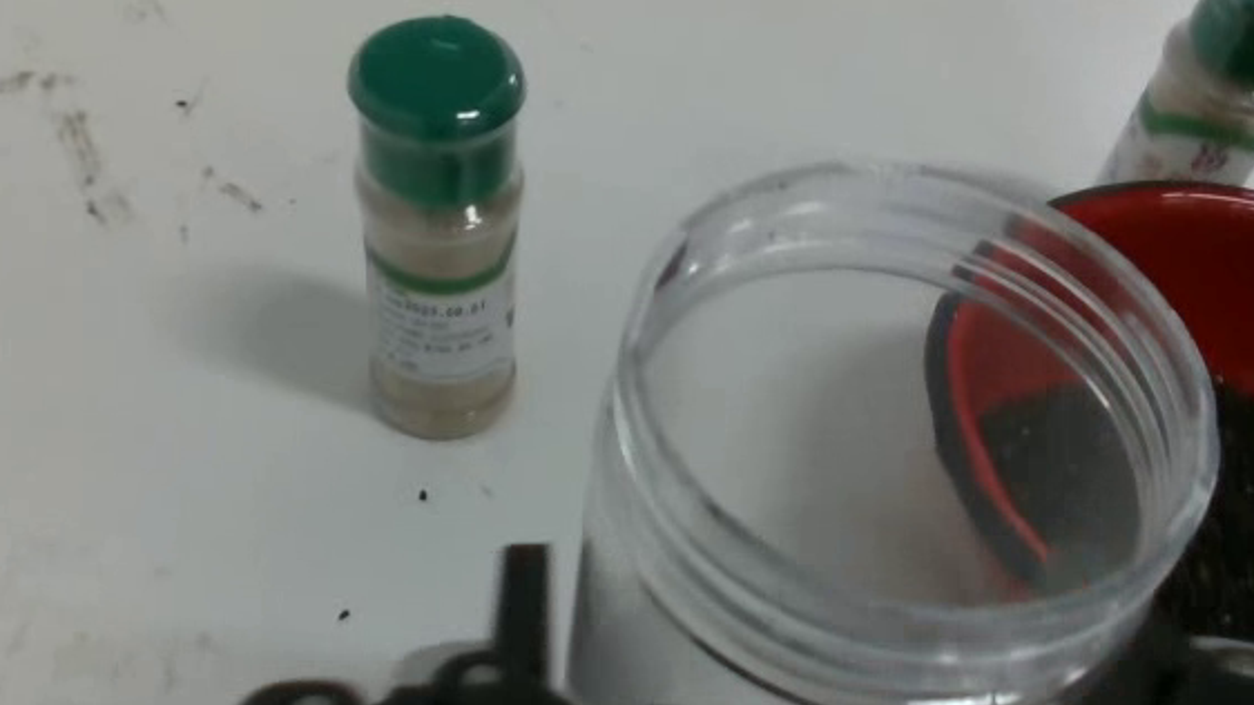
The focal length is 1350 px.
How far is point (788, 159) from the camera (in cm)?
42.5
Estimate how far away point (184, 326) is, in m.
0.36
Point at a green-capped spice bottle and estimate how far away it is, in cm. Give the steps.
Location: (438, 224)
Edge pixels: (364, 227), (518, 227)
Span in the image = 518 - 364 = 154 px
True span ~ 3.4 cm
Distance = focal length * true span / span in the image = 1350 * 3.4 / 154 = 29.8 cm
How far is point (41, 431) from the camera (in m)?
0.34
